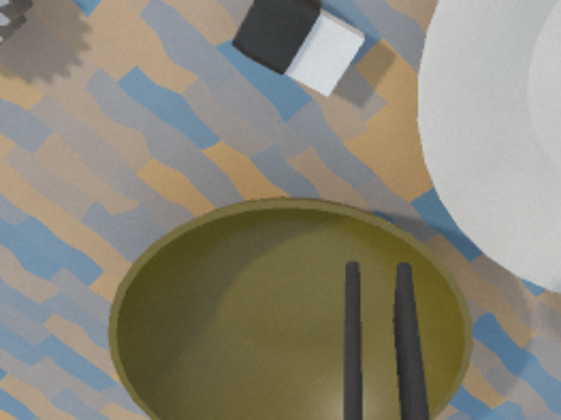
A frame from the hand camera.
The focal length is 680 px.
**Estimate the camera's range to the plug at (297, 37). Answer in inches.**
approx. 8.1 inches

**Does the camera see point (261, 165) from a shorter distance than the bowl at (274, 329)? Reply YES or NO.**
YES

**What is the depth value of point (406, 167) (inches)?**
approx. 9.7 inches

**From the camera, how far is point (553, 404) (inches)?**
approx. 12.2 inches

**Are the camera and point (555, 235) separated by more than 5 inches? Reply YES or NO.**
YES

**Please report the distance between the lens and point (542, 227). Answer in inches.**
approx. 9.5 inches

**Give me the depth of point (440, 399). Answer in inches.**
approx. 10.4 inches

